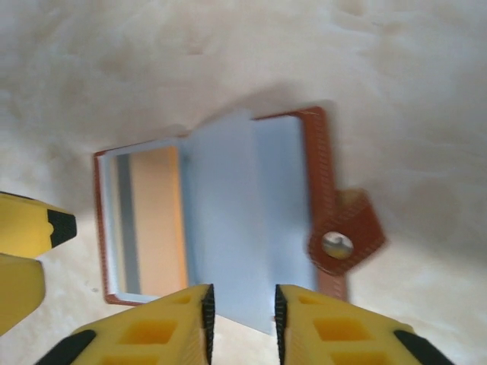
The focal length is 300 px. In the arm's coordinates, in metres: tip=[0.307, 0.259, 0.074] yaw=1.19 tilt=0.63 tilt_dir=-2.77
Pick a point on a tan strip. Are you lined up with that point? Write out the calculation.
Tan strip: pixel (154, 169)
Spot straight below the gripper: (294, 261)
Gap right in the image ≈ -0.082 m
Gap up in the image ≈ 0.045 m
Image right, in the arm's axes = (cos(yaw), sin(yaw)) = (cos(1.19), sin(1.19)) = (0.372, 0.928)
Image up, in the arm's axes = (-sin(yaw), cos(yaw)) = (-0.928, 0.372)
Move = gap right × image right + gap up × image up = -0.082 × (0.372, 0.928) + 0.045 × (-0.928, 0.372) = (-0.072, -0.059) m
New position = tip + move = (0.307, 0.259) + (-0.072, -0.059) = (0.235, 0.200) m
Distance to move = √((-0.072)² + (-0.059)²) = 0.093 m
Lined up (within 0.02 m)? 0.093 ≥ 0.02, so no
